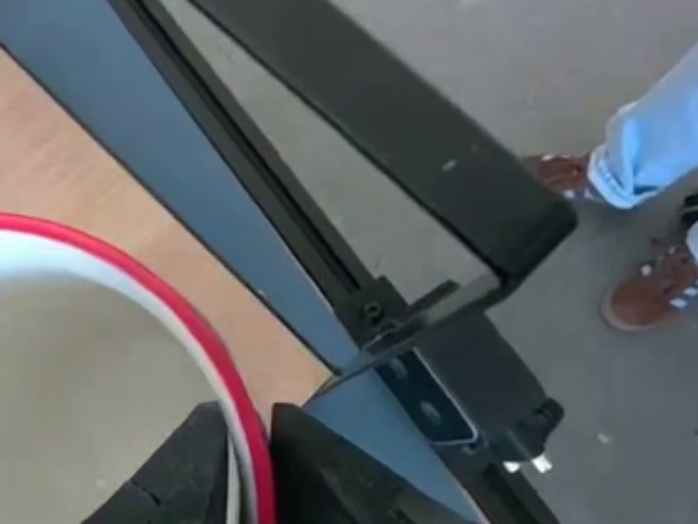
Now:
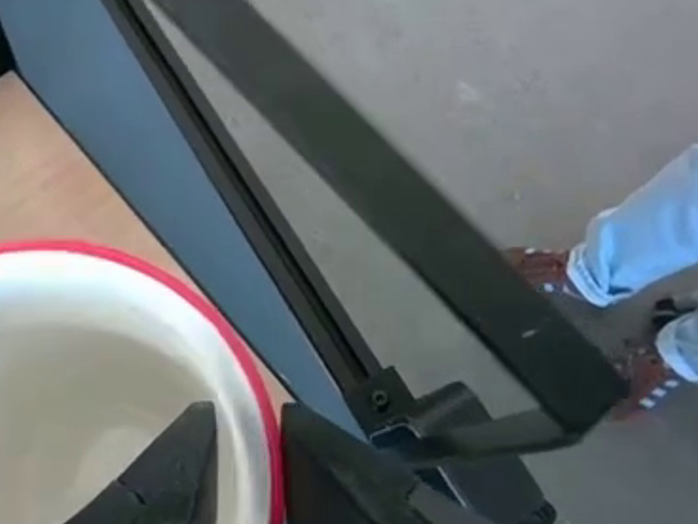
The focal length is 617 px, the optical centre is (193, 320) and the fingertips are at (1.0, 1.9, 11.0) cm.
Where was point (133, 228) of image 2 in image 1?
[92, 153]
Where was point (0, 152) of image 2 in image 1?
out of view
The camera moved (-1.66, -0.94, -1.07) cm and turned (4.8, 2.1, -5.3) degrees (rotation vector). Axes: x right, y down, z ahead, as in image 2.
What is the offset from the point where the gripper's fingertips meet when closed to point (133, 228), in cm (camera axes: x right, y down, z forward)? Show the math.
In image 1: (92, 153)
Lens distortion: small
Corrected for the turn = (92, 153) rotated by (-4.8, -2.1, 5.3) degrees = (84, 197)
Disparity in x = 84 - 133 = -49 px
Pixels from centre = 84 - 193 = -109 px
Depth = (focal length * move right - pixels from centre * move ahead) / disparity = (617 * (-1.66) - (-109) * (-1.07)) / (-49) = (-1024.22 - 116.63) / (-49) = -1140.85 / (-49) = 23.3 cm
Right of the camera = (x - centre x) * depth / focal length = (133 - 193) * 23.3 / 617 = -2.3 cm
Down from the camera = (y - centre y) * depth / focal length = (228 - 320) * 23.3 / 617 = -3.5 cm
Offset = (right, down, depth) - fingertips = (-2.3, -3.5, 23.3) - (1.0, 1.9, 11.0) = (-3.3, -5.4, 12.3) cm
Is that point where the fingertips would close? no
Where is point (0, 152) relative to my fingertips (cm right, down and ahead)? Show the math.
In image 1: out of view, so can't triangulate
Depth: about 23.5 cm
Right of the camera = (x - centre x) * depth / focal length = (0 - 193) * 23.5 / 617 = -7.4 cm
Down from the camera = (y - centre y) * depth / focal length = (152 - 320) * 23.5 / 617 = -6.4 cm
Offset = (right, down, depth) - fingertips = (-7.4, -6.4, 23.5) - (1.0, 1.9, 11.0) = (-8.4, -8.3, 12.5) cm
Is that point where the fingertips would close? no
